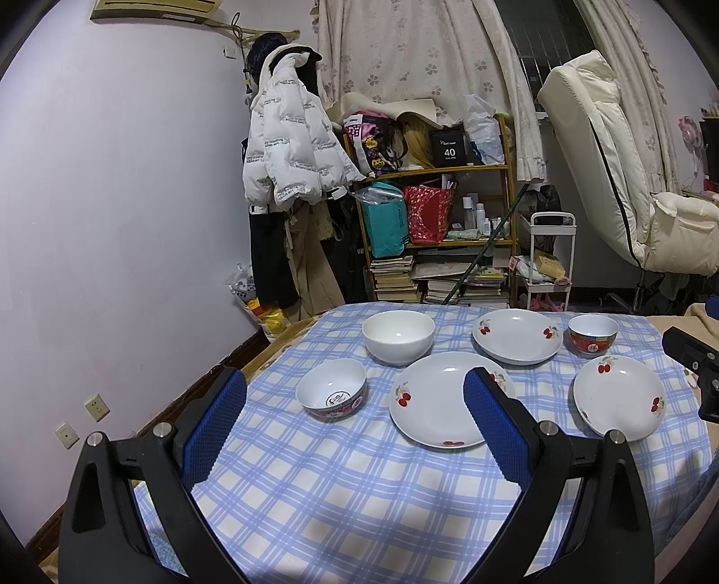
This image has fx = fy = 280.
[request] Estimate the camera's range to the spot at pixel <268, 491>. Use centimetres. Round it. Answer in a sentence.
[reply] In this image, the depth of the spot at pixel <268, 491> is roughly 28cm.
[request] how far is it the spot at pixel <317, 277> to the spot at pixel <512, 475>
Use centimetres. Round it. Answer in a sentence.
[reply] The actual distance between the spot at pixel <317, 277> and the spot at pixel <512, 475> is close to 127cm.
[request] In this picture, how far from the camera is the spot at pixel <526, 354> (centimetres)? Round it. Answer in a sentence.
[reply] From the viewpoint of this photo, the spot at pixel <526, 354> is 43cm away.
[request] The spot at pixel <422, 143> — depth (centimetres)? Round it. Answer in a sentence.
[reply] The camera is separated from the spot at pixel <422, 143> by 105cm.
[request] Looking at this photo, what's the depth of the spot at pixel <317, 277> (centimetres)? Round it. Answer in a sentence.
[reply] Seen from the camera, the spot at pixel <317, 277> lies at a depth of 131cm.
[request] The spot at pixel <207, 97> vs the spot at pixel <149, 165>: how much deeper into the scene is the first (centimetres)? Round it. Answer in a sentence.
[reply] The distance from the camera to the spot at pixel <207, 97> minus the distance to the spot at pixel <149, 165> comes out to 17cm.
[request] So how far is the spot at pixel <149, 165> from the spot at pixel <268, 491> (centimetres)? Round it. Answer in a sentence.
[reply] Measured point to point, the spot at pixel <149, 165> and the spot at pixel <268, 491> are 123cm apart.
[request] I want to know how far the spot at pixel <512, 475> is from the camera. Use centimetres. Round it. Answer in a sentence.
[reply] The spot at pixel <512, 475> lies at roughly 6cm from the camera.
